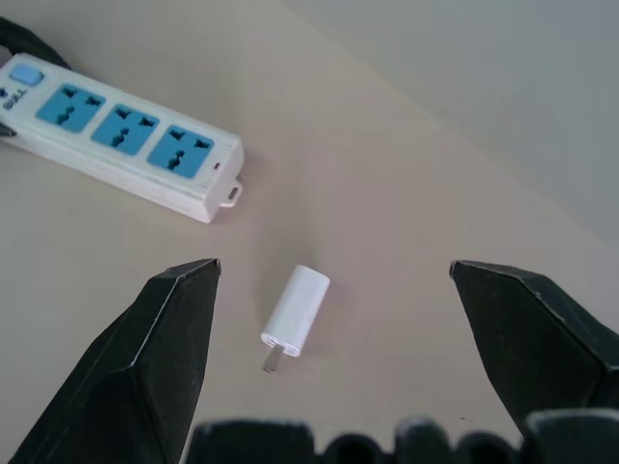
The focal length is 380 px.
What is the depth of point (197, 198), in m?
0.231
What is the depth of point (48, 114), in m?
0.232
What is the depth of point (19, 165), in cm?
26.9
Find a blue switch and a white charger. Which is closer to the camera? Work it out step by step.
Blue switch: pixel (26, 74), depth ≈ 23.7 cm
White charger: pixel (284, 333), depth ≈ 20.6 cm
Depths: 20.6 < 23.7
Closer: white charger
